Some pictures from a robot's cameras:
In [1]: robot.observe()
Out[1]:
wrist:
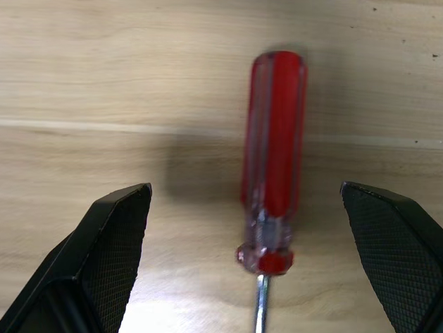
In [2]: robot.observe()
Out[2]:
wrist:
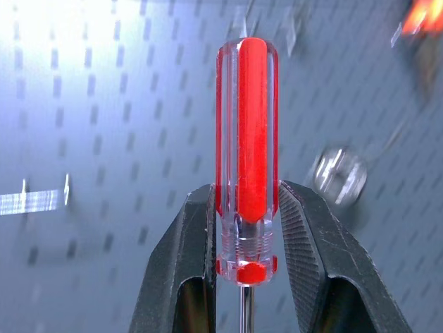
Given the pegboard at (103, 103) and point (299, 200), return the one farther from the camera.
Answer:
The pegboard at (103, 103)
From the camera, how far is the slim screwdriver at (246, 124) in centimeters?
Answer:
9.7 cm
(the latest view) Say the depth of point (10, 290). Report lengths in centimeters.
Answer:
18.8 cm
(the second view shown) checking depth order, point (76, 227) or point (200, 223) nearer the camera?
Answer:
Point (200, 223)
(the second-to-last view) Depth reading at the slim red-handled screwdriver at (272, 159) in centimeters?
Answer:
10.1 cm
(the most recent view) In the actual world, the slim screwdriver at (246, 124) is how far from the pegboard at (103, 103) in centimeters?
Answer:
16.9 cm
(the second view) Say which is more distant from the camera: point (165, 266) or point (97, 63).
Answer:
Point (97, 63)
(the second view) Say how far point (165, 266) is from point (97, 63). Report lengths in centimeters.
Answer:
21.7 cm
